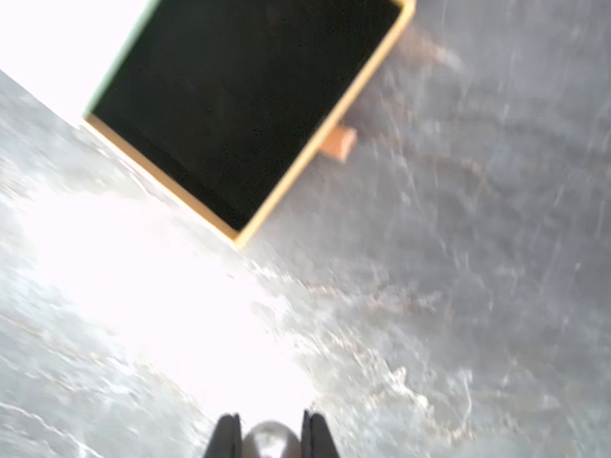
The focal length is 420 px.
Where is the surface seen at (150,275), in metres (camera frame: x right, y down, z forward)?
(-0.064, 0.017, 0.169)

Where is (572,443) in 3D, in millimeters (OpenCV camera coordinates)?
(103, 78, 183)

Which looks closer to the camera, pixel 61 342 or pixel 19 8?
pixel 19 8

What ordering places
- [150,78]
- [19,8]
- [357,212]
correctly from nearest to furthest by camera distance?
[19,8]
[150,78]
[357,212]

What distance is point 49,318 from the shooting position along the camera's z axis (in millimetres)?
171

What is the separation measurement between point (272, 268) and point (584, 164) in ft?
0.39

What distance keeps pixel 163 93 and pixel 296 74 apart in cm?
4.7

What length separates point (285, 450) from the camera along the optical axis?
0.288 ft

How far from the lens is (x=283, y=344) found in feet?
0.57

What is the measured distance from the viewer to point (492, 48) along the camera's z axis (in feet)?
0.52

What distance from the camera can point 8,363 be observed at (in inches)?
6.88

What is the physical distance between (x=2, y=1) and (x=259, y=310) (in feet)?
0.43

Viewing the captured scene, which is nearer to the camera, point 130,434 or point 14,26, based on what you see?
point 14,26

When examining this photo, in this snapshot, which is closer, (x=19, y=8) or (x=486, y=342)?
(x=19, y=8)

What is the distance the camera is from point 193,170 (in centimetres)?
14.7

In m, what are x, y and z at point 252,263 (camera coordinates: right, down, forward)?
(-0.022, 0.012, 0.169)

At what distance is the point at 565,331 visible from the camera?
17.5 cm

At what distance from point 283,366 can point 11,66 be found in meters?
0.14

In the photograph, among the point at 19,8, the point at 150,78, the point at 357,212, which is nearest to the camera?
the point at 19,8

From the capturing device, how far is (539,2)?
0.15 m

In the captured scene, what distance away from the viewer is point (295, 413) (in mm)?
179

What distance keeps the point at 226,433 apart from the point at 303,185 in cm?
9.5

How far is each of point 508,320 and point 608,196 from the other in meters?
0.06
